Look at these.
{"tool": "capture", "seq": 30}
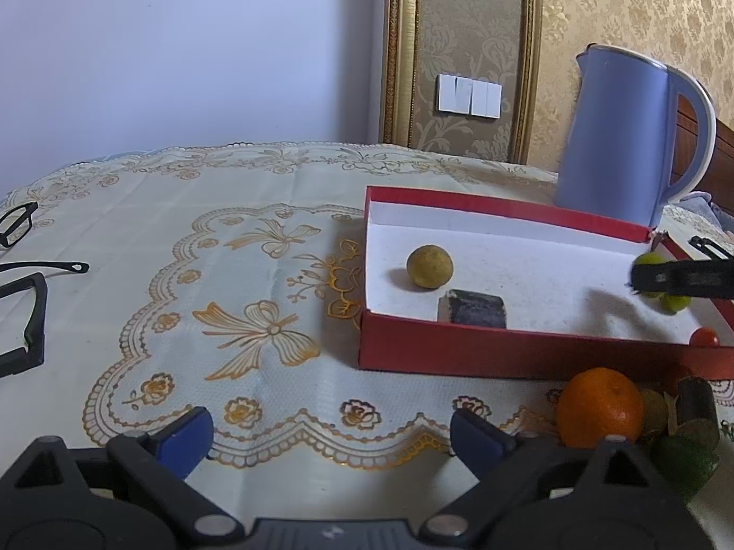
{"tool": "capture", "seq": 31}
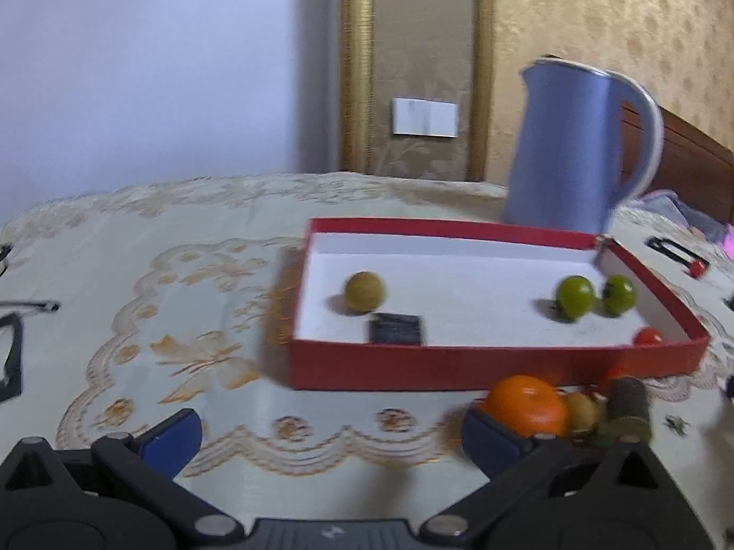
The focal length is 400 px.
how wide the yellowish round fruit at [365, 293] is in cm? 3
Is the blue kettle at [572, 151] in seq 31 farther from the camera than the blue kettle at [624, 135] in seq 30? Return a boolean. true
